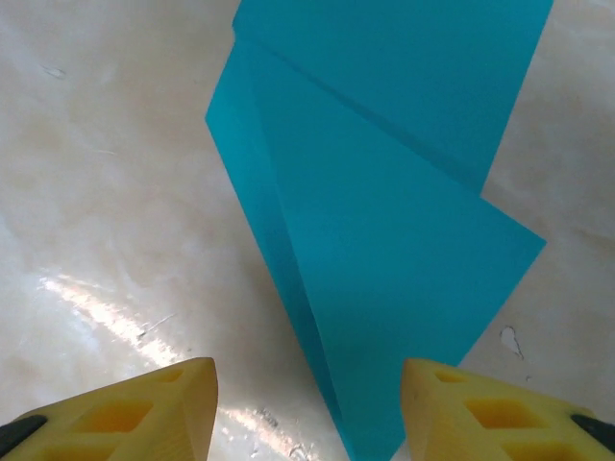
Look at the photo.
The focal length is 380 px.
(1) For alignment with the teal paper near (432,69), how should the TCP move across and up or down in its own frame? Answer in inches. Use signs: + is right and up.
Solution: (+1.7, +2.7)
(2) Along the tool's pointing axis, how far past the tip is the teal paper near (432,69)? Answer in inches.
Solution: 2.8
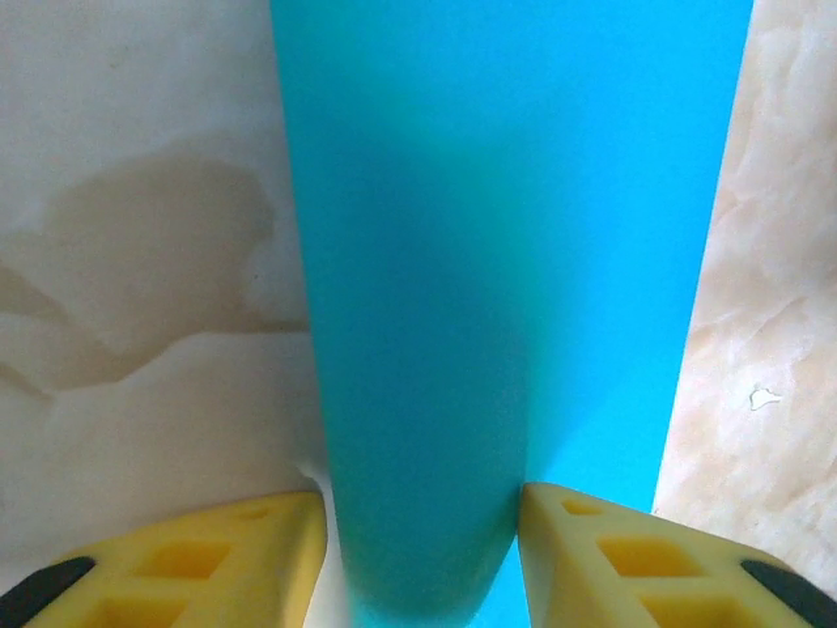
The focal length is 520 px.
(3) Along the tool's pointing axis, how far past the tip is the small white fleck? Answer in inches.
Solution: 2.1
